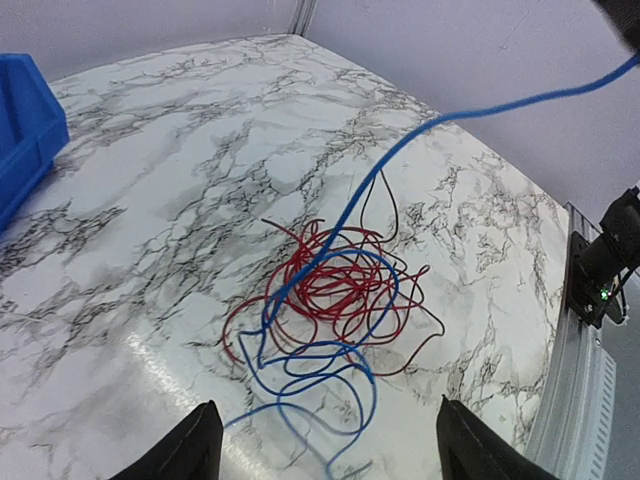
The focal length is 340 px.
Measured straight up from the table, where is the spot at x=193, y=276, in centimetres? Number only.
0.0
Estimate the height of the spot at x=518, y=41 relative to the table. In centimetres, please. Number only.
19.8
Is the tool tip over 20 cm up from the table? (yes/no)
No
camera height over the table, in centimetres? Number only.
21.2
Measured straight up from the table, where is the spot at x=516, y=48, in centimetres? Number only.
18.3
